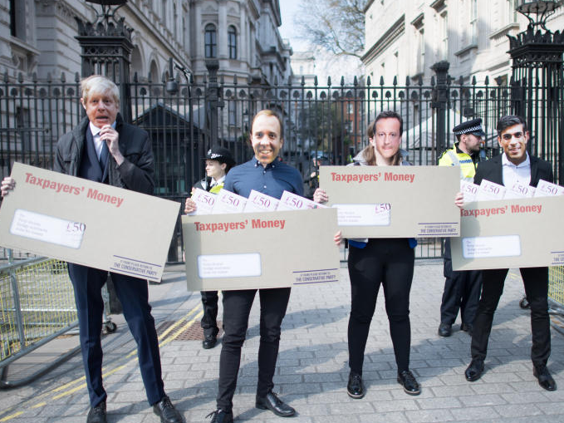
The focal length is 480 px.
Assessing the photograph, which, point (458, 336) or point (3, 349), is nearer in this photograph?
point (3, 349)

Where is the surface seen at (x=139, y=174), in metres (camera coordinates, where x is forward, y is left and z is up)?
(3.19, 0.93, 0.25)

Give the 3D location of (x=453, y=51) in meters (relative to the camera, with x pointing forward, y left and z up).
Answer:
(24.53, -8.96, 8.39)

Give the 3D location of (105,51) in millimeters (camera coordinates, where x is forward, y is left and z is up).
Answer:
(7599, 2754, 2495)

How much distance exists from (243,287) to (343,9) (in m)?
44.2

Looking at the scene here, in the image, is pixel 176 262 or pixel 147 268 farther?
pixel 176 262

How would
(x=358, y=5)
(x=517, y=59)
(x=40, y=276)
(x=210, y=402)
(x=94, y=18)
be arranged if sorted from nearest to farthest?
(x=210, y=402), (x=40, y=276), (x=517, y=59), (x=94, y=18), (x=358, y=5)

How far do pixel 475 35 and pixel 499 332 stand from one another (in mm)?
20309

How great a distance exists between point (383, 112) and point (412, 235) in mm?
958

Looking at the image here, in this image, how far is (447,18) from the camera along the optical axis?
2575cm

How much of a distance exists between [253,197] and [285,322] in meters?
2.84

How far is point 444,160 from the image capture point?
505cm

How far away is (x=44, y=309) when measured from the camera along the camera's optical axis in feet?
14.9

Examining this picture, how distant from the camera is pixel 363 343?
12.2ft

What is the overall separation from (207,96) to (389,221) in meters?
5.30

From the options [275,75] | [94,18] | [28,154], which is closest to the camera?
[28,154]

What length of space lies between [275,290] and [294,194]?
666 millimetres

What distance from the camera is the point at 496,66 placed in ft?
61.5

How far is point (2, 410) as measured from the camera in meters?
3.67

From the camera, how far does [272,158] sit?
11.0 ft

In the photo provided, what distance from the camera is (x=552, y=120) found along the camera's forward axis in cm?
795

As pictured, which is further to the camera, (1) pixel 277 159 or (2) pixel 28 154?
(2) pixel 28 154

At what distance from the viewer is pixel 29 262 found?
171 inches
